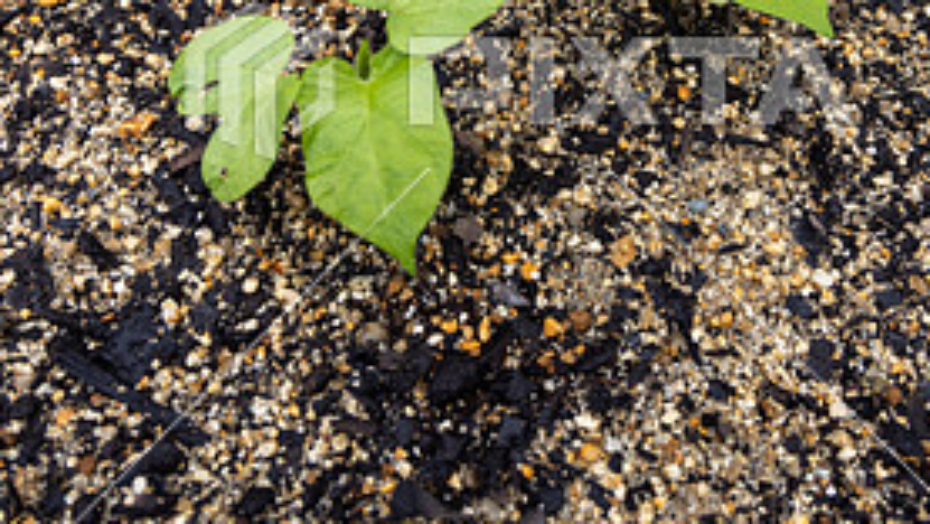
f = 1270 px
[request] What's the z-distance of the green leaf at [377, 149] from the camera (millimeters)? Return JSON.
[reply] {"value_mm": 240}
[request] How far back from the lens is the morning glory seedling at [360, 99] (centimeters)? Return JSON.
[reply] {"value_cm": 24.7}
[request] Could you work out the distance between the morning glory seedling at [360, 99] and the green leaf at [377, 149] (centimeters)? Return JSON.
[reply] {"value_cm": 1.2}
